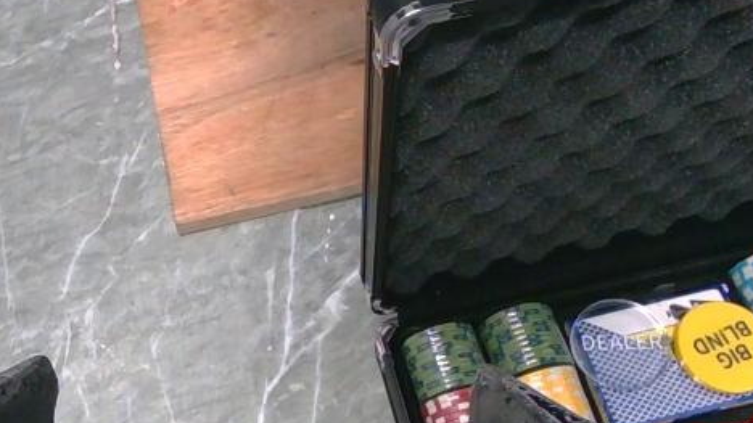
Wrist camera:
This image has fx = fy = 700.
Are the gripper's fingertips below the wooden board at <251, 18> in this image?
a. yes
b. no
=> a. yes
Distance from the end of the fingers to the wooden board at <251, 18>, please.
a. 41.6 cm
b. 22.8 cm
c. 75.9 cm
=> a. 41.6 cm
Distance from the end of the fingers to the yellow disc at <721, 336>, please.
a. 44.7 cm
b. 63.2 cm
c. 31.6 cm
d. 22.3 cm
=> c. 31.6 cm
